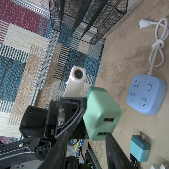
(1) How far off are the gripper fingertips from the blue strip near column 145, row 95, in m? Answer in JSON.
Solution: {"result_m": 0.228}
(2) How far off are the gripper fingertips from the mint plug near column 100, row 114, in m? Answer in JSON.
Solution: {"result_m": 0.028}
